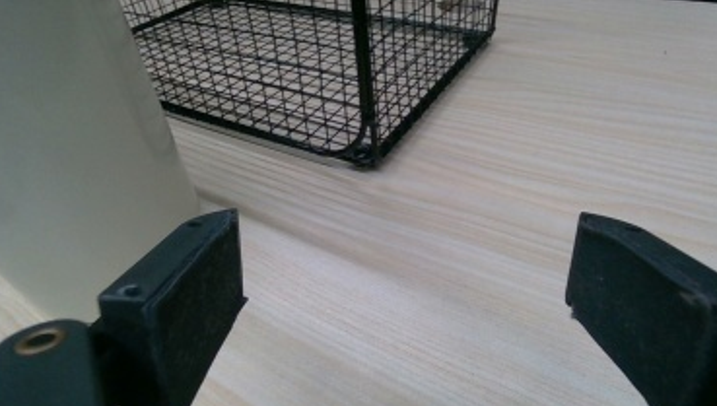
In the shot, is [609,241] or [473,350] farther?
[473,350]

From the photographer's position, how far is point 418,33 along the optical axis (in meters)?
0.37

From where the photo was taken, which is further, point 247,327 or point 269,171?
point 269,171

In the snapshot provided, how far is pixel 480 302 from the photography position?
16.6 cm

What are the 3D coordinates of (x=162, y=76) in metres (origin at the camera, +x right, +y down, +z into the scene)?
(-0.158, -0.102, 0.339)

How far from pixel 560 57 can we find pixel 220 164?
260 mm

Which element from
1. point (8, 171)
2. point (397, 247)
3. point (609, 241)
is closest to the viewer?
point (609, 241)

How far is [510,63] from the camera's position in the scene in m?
0.32

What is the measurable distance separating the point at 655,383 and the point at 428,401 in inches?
3.24

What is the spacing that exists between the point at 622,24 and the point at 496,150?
226 millimetres

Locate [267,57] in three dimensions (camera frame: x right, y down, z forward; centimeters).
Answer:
(-7.6, -12.2, 35.2)

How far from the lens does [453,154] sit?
23.7cm

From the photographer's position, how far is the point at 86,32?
0.12 meters

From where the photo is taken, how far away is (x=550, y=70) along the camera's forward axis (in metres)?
0.30

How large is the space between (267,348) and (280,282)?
0.03 metres

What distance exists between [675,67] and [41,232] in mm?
378

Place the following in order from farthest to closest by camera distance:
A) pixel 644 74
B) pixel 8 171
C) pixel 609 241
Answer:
pixel 644 74 > pixel 8 171 > pixel 609 241

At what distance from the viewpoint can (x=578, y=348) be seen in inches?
5.86

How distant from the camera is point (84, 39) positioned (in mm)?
122

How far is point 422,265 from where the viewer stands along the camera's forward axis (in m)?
0.18

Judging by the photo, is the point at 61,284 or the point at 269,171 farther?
the point at 269,171

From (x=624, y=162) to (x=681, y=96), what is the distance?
91 millimetres

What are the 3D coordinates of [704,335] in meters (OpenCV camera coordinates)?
(0.050, 0.019, 0.060)
